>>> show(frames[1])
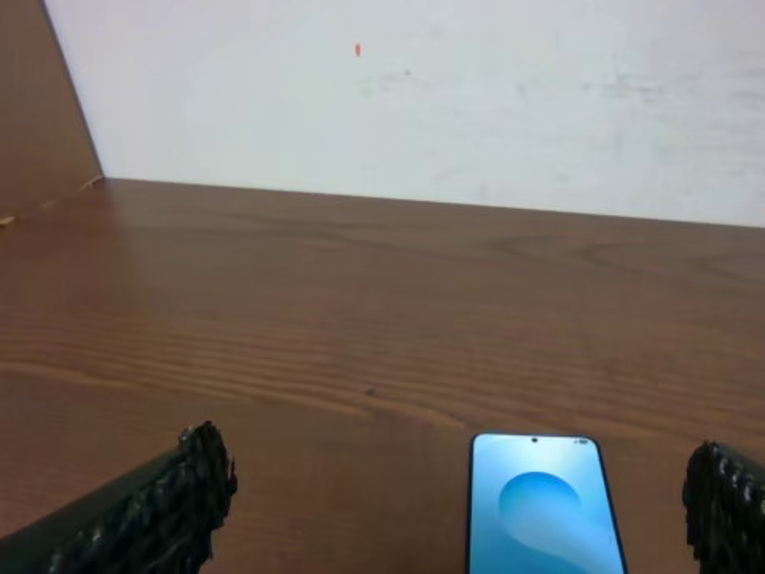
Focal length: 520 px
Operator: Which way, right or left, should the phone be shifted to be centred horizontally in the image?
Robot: left
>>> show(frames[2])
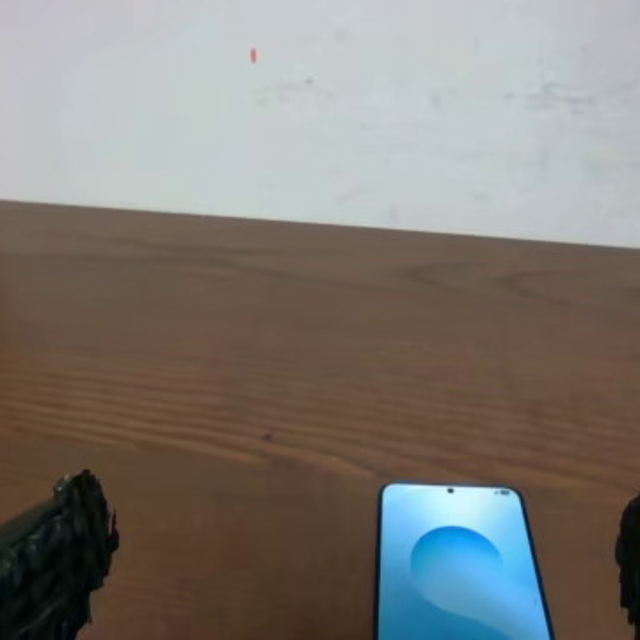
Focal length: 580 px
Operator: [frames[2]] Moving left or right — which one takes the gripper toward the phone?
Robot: right
